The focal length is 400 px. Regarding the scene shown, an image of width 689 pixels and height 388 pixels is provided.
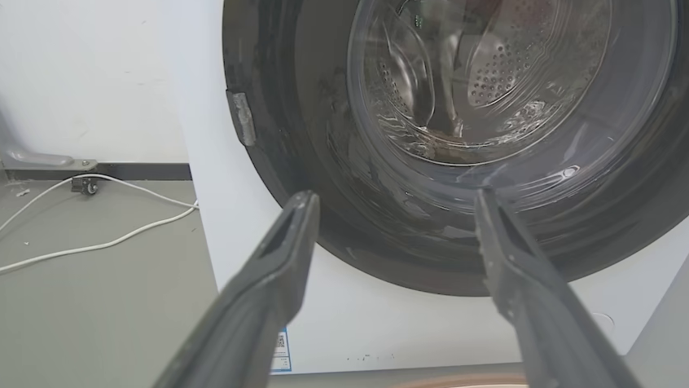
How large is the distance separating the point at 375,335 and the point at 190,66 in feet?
1.358

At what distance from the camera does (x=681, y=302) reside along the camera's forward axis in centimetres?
71.7

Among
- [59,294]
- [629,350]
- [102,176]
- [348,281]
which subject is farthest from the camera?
[102,176]

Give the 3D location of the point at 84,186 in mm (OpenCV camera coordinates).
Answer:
(-669, -22, 1125)

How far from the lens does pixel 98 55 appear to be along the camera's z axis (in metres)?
0.980

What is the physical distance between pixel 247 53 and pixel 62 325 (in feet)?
2.288

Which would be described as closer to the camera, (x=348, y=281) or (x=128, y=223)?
(x=348, y=281)

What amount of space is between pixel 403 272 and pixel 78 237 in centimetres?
84.6

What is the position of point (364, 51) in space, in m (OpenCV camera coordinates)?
(0.018, -0.130, 0.360)

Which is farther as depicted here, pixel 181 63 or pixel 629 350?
pixel 629 350

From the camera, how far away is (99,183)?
117.4 cm

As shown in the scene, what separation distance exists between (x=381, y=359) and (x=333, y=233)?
283mm

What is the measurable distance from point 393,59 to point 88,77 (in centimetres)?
91.7

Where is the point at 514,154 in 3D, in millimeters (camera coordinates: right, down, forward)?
(198, -46, 444)

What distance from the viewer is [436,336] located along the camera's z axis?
572 mm

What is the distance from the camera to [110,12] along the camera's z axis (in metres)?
0.917

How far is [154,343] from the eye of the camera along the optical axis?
73.0 cm

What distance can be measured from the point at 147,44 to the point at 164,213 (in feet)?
1.309

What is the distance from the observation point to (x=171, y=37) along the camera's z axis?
352 millimetres

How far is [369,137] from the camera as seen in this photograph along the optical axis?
1.309 ft

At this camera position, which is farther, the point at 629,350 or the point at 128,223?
the point at 128,223

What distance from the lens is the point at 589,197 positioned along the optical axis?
1.345 ft

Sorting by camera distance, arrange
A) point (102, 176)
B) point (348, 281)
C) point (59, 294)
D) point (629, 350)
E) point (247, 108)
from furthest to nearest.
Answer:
point (102, 176) → point (59, 294) → point (629, 350) → point (348, 281) → point (247, 108)
